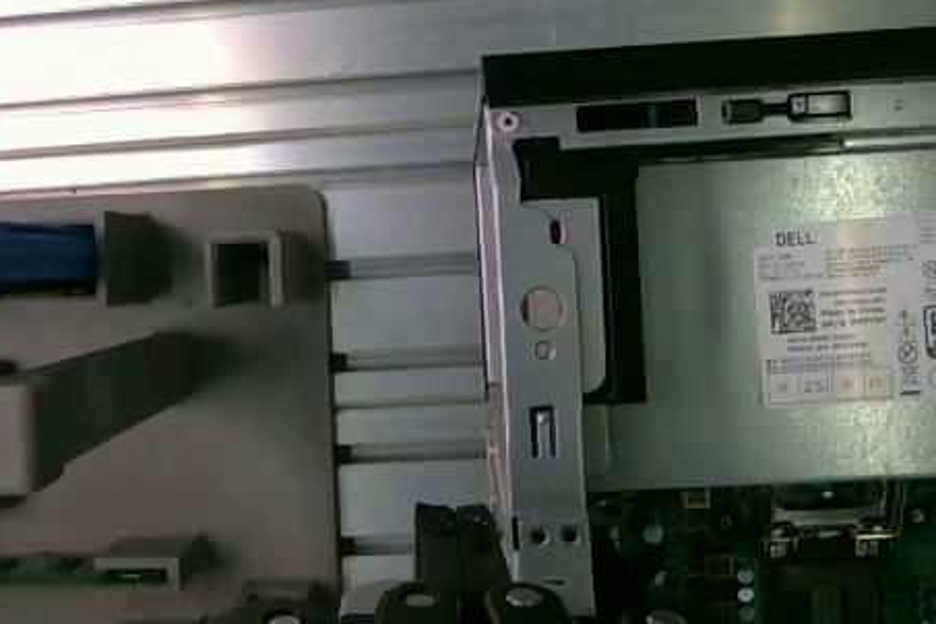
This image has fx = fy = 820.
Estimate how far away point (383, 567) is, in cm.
34.8
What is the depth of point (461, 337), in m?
0.349
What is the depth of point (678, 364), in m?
0.189
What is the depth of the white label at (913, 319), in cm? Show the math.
True span ≈ 4.1 cm
Endpoints: (908, 215), (918, 394)
Apparent span = √((918 - 908)² + (394 - 215)²) = 179 px
Distance = focal length × true span / apparent span = 820 × 4.1 / 179 = 18.8 cm
